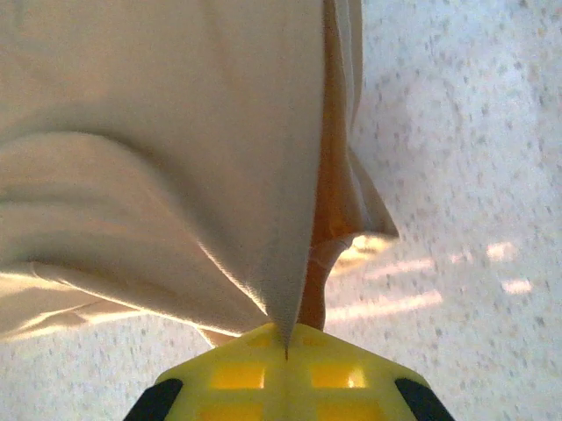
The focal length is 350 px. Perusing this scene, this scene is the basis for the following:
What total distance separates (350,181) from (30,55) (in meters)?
0.208

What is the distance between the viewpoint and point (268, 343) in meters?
0.079

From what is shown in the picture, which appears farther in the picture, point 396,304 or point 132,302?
point 132,302

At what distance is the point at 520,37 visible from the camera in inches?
5.81

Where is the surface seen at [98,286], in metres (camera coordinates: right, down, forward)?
(-0.121, 0.048, 0.225)

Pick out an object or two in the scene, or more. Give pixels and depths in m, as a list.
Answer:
- fabric (176, 158): 0.198 m

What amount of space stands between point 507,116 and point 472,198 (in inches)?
1.61

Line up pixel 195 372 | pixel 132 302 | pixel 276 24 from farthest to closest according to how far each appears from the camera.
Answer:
1. pixel 132 302
2. pixel 276 24
3. pixel 195 372

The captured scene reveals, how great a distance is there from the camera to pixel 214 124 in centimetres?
18.7

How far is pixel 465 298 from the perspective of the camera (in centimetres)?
18.6

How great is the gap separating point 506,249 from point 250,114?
0.148 metres

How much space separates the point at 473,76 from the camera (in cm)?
15.6

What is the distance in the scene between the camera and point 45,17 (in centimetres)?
19.9

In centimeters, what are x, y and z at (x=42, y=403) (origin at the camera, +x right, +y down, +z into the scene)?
(-22.1, 17.5, 31.4)

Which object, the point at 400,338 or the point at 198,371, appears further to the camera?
the point at 400,338

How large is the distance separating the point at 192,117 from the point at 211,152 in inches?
0.86

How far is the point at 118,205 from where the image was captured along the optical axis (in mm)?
213

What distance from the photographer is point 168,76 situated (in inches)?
7.40
